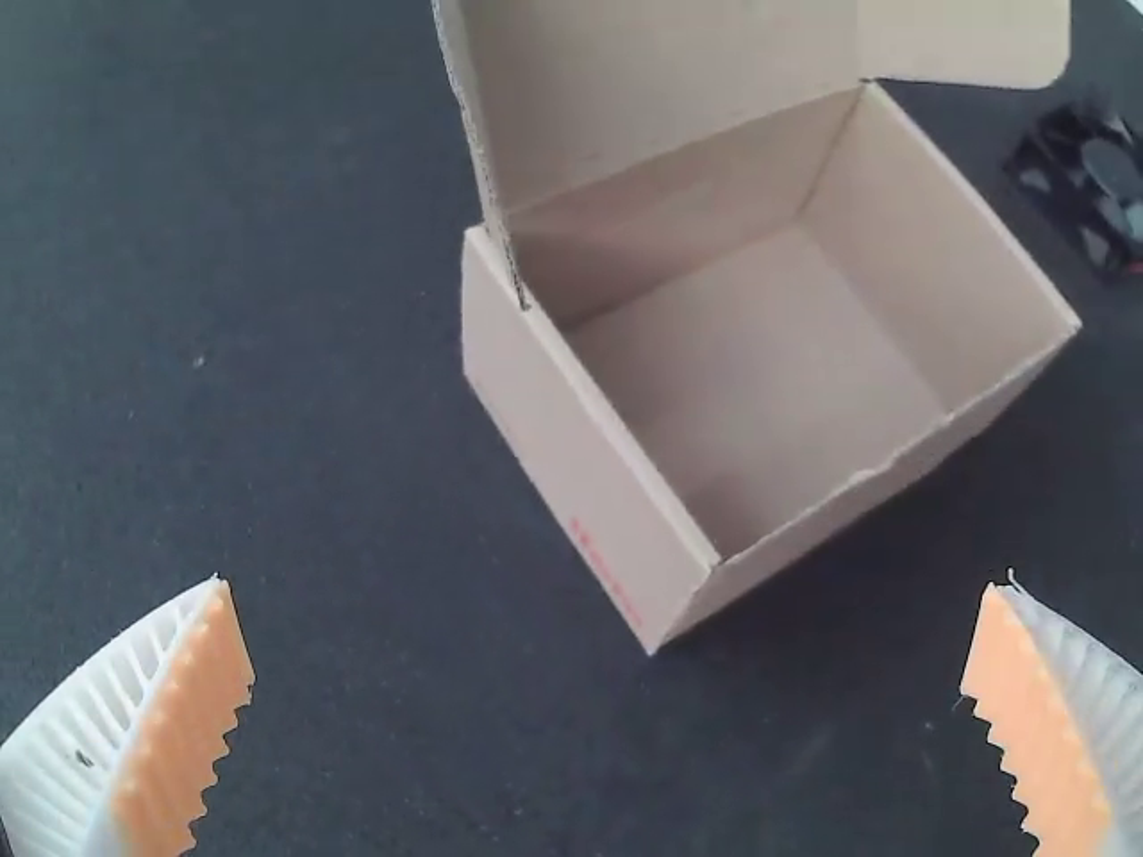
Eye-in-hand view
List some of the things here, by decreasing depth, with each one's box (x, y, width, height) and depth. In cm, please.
black cooling fan: [1007, 100, 136, 179]; 45.1 cm
open cardboard box: [436, 0, 643, 650]; 40.3 cm

